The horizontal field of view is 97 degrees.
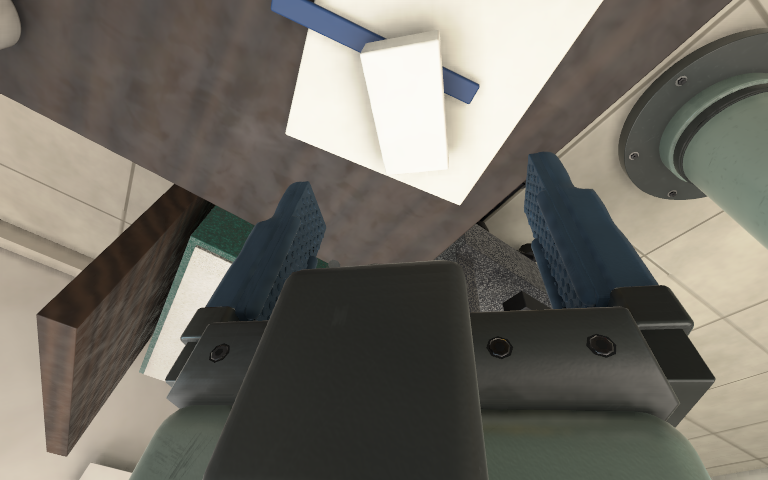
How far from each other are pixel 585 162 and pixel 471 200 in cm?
94.5

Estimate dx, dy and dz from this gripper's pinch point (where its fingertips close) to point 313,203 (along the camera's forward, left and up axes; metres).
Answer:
(0.003, 0.048, -0.004)

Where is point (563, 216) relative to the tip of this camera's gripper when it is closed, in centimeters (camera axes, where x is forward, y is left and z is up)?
(-5.1, -4.1, -1.4)

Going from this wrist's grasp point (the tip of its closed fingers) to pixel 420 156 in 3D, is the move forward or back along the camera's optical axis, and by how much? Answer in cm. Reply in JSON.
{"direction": "forward", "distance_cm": 15.5}

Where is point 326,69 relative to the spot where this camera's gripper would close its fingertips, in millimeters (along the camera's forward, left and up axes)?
(142, 65, 128)

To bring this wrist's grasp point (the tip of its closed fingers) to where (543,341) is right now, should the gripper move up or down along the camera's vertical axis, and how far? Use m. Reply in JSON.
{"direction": "down", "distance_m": 0.040}

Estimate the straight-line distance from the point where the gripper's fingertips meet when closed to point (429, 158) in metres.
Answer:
0.166

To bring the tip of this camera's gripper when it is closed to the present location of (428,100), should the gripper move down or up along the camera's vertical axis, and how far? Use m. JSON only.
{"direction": "up", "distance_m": 0.092}

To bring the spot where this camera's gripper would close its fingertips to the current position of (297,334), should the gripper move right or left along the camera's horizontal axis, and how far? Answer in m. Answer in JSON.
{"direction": "left", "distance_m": 0.027}

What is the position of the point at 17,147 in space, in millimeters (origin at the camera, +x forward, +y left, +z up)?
(1282, 1378, 348)

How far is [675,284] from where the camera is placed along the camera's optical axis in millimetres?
1420

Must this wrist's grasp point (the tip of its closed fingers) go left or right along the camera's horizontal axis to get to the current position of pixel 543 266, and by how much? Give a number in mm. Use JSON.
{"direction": "right", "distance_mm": 42}

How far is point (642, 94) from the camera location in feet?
3.156

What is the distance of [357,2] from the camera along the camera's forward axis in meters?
0.264

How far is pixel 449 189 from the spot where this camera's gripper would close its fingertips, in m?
0.219

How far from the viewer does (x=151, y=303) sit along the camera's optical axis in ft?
3.493

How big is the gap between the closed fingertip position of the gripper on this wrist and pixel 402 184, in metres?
0.221

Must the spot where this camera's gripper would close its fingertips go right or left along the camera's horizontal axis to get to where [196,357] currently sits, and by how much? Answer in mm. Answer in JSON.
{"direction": "left", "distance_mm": 57}

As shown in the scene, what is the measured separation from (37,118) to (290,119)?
57.09 inches

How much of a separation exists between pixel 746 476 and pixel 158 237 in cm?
410.7
